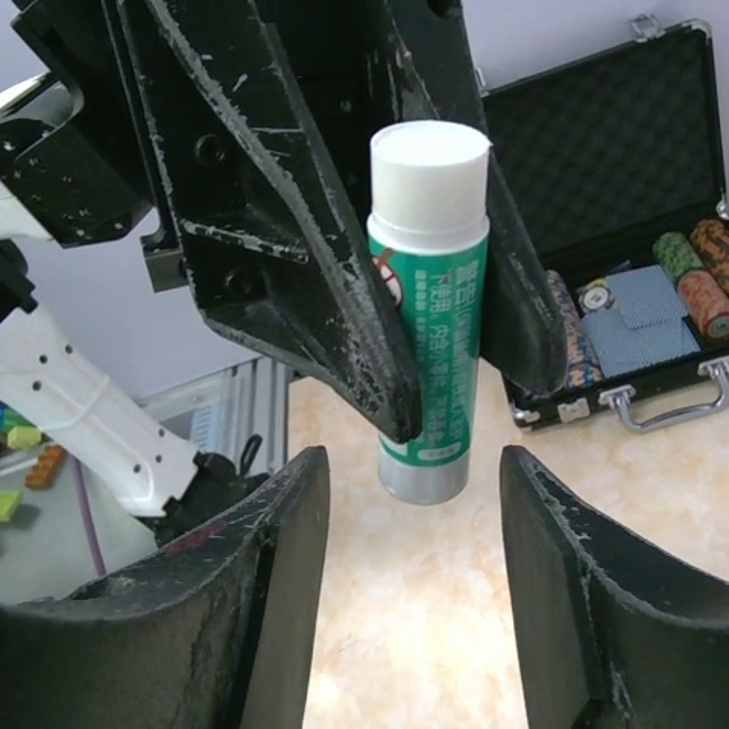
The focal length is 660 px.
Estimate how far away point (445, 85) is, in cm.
12.3
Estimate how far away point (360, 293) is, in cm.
10.1
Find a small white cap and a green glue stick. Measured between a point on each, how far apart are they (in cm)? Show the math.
Small white cap: at (430, 155), depth ≈ 9.2 cm
Green glue stick: at (426, 224), depth ≈ 9.7 cm
Gap across the image ≈ 0.9 cm
Depth gap = 9.7 - 9.2 = 0.5 cm
Straight-line distance = √(gap across the image² + depth gap²) = √(0.9² + 0.5²) = 1.0 cm
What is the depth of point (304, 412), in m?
0.799
